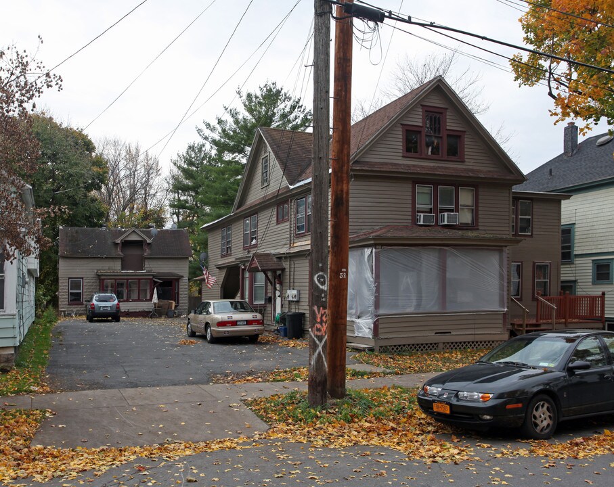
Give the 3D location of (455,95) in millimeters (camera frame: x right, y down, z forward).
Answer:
(5524, -5486, 22422)

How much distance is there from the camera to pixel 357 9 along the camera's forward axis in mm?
10070

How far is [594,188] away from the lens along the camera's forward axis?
92.6 feet

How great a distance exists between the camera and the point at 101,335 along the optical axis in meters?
23.9

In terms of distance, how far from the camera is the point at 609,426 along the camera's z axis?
945cm

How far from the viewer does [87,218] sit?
4662 cm

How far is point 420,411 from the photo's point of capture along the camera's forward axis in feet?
33.1

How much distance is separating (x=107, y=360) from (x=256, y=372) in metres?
4.46

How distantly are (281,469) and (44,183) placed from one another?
1490 inches

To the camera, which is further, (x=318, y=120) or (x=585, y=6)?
(x=585, y=6)

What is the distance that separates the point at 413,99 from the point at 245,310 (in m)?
9.69

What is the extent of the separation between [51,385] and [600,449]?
999 centimetres

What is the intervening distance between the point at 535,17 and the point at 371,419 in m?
13.7

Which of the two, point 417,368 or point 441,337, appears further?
point 441,337

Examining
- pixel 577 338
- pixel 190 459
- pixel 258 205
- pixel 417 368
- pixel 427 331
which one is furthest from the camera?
pixel 258 205

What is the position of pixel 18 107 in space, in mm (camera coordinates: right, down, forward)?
(-4651, -2200, 9750)

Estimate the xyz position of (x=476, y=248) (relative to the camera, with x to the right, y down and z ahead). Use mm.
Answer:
(5503, 165, 19656)

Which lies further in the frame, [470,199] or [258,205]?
[258,205]

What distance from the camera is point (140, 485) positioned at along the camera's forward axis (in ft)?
21.1

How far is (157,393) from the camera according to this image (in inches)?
455

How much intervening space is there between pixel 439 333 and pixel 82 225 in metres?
35.4

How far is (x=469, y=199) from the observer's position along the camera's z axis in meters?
22.8

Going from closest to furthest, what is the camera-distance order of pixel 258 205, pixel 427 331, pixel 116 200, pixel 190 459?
pixel 190 459
pixel 427 331
pixel 258 205
pixel 116 200
